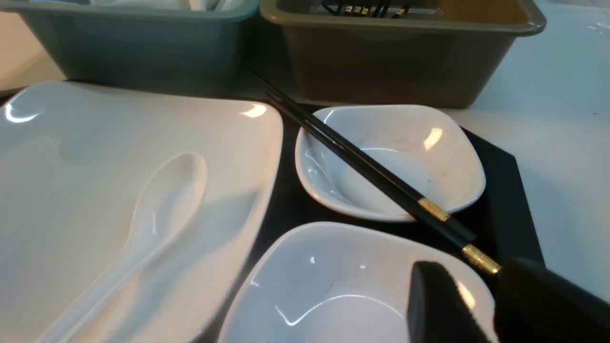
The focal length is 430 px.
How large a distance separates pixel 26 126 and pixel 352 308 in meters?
0.309

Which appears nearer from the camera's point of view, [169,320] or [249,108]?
[169,320]

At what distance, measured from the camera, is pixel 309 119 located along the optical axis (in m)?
0.340

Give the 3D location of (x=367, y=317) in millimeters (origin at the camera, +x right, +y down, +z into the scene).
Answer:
(30, 78, 245)

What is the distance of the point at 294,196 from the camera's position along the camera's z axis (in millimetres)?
311

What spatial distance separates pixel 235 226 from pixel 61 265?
11.0 cm

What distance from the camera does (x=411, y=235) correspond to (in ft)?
0.879

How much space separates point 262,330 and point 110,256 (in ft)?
0.381

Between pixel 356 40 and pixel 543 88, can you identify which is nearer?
pixel 356 40

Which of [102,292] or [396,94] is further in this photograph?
[396,94]

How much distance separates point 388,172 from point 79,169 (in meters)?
0.235

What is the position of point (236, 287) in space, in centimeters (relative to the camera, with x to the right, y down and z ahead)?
(-4.5, 6.4, 25.4)

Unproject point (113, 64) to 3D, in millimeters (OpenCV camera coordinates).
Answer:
(-189, -108, 408)

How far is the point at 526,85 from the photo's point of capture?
444mm

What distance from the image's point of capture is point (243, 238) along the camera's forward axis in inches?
10.70

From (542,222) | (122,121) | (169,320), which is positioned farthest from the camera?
(122,121)

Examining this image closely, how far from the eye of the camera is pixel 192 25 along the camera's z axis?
14.19 inches

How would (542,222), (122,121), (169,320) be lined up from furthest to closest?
1. (122,121)
2. (542,222)
3. (169,320)

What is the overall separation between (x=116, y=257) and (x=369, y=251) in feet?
0.526

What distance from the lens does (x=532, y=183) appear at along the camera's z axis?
0.337m

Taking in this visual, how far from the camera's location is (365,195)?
0.308m

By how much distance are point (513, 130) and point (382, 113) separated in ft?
0.413

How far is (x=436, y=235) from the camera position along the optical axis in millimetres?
261
